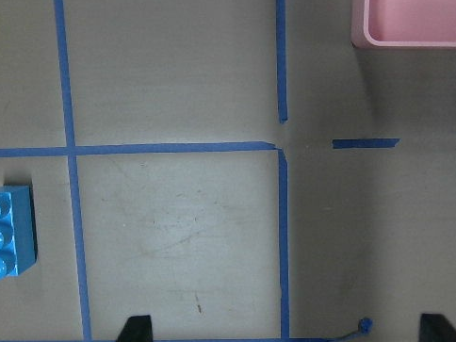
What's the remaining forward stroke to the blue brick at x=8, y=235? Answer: It's 31.5 cm.
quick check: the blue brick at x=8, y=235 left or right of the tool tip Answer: Confirmed: left.
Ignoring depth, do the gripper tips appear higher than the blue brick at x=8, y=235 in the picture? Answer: No.
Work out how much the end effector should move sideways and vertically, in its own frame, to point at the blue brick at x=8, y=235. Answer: It's 28.3 cm to the left and 5.6 cm down in the gripper's frame.
